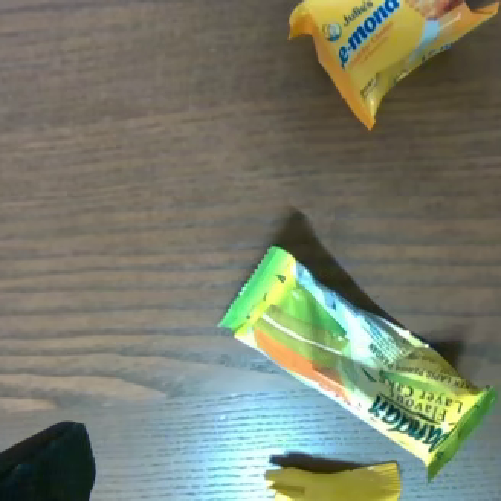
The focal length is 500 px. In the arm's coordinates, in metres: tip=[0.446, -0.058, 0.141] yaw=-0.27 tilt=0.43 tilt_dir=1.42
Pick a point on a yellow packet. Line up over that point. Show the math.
Yellow packet: pixel (336, 500)
Where the gripper would land: (329, 345)
Gap right in the picture ≈ 0.005 m
Gap up in the picture ≈ -0.073 m
Picture right, in the arm's axes = (cos(yaw), sin(yaw)) = (cos(-0.27), sin(-0.27)) = (0.964, -0.267)
Picture up, in the arm's axes = (-sin(yaw), cos(yaw)) = (0.267, 0.964)
Move = gap right · picture right + gap up · picture up = 0.005 · (0.964, -0.267) + (-0.073) · (0.267, 0.964) = (-0.015, -0.072) m
Goal = tip + move = (0.446, -0.058) + (-0.015, -0.072) = (0.431, -0.130) m
Distance to move = √((-0.015)² + (-0.072)²) = 0.074 m
Lined up before moving (within 0.02 m)? 0.074 ≥ 0.02, so no
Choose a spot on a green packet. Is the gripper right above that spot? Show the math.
Green packet: pixel (356, 362)
Where the gripper would land: (329, 345)
Gap right in the picture ≈ 0.013 m
Gap up in the picture ≈ -0.008 m
Picture right, in the arm's axes = (cos(yaw), sin(yaw)) = (cos(-0.27), sin(-0.27)) = (0.964, -0.267)
Picture up, in the arm's axes = (-sin(yaw), cos(yaw)) = (0.267, 0.964)
Move = gap right · picture right + gap up · picture up = 0.013 · (0.964, -0.267) + (-0.008) · (0.267, 0.964) = (0.010, -0.011) m
Goal = tip + move = (0.446, -0.058) + (0.010, -0.011) = (0.456, -0.069) m
Distance to move = √(0.010² + (-0.011)²) = 0.015 m
Lined up (within 0.02 m)? 0.015 < 0.02, so yes
